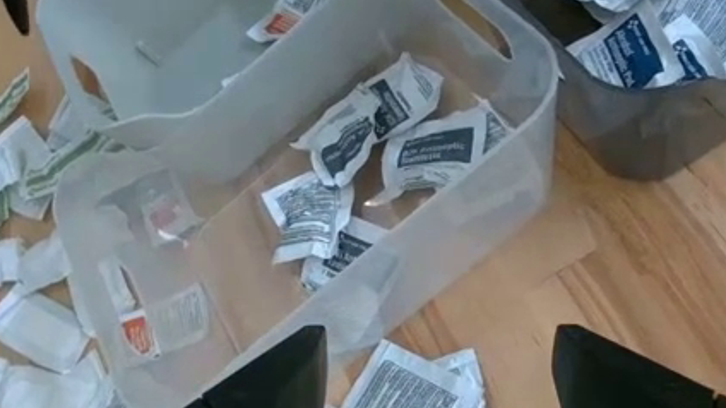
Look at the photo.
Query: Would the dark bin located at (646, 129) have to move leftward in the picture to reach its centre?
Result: Yes
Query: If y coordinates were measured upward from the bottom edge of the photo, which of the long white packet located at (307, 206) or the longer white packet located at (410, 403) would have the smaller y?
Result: The longer white packet
